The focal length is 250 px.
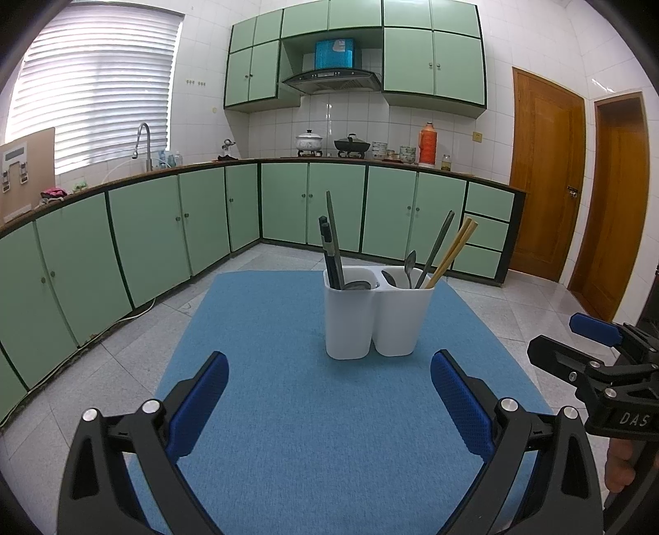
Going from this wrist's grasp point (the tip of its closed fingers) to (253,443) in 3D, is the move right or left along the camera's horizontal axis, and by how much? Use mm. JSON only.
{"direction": "left", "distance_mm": 85}

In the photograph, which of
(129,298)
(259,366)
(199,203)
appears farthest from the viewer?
(199,203)

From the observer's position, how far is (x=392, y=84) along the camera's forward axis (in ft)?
4.57

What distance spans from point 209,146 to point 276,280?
2.12 metres

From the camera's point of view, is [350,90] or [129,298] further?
[350,90]

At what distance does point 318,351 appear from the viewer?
0.38m

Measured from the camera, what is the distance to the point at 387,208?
1755 mm

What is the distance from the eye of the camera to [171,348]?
3.292 feet

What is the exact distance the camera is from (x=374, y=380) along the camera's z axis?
32.9 centimetres

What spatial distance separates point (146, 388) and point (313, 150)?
206.8 centimetres

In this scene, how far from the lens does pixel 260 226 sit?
2.22 m

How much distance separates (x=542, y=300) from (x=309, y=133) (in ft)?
8.00

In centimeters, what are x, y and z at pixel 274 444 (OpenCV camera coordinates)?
(-6.1, 18.2, 23.3)

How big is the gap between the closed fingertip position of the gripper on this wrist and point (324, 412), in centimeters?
19.4

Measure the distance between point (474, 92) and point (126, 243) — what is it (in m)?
2.41

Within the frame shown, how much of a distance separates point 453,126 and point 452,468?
92.93 inches

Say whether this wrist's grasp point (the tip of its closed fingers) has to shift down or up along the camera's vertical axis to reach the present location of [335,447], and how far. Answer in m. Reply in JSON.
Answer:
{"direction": "down", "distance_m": 0.149}

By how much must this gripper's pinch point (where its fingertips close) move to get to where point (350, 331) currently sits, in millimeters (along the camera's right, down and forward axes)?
(28, 34, 205)

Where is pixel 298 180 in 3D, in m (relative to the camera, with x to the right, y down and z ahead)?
(-0.252, -0.801, 1.909)

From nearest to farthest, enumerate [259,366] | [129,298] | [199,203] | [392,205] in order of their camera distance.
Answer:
[259,366], [129,298], [199,203], [392,205]

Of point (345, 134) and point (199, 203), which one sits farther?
point (345, 134)

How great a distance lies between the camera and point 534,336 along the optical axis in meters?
1.14

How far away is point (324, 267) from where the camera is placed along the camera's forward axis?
6.125 feet

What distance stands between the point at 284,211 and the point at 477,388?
214.0 centimetres

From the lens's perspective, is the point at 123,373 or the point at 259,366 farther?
the point at 123,373

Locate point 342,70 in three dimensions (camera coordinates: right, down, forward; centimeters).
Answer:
(9.7, -161.0, 143.1)

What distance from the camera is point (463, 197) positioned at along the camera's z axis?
4.958ft
